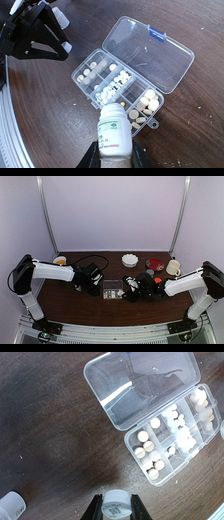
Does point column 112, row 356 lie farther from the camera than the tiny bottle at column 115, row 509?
yes
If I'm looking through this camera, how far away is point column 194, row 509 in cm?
14.2 centimeters
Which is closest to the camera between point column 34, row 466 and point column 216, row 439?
point column 34, row 466
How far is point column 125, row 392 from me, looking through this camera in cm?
11.4 centimeters
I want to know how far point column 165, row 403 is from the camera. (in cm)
11.5 centimeters
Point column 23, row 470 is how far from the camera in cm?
10.9 centimeters
